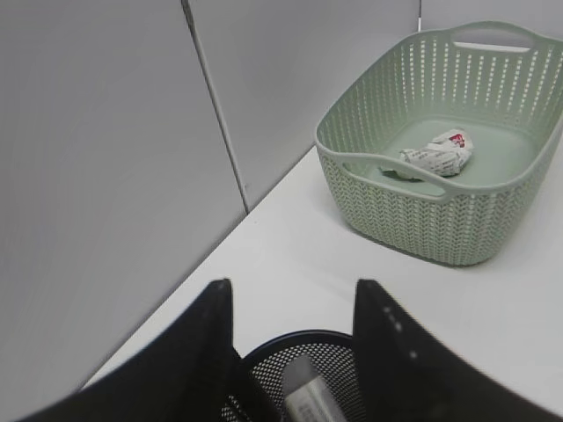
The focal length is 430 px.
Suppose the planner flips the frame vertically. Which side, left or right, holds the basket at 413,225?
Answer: Right
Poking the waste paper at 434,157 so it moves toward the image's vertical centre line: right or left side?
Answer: Right
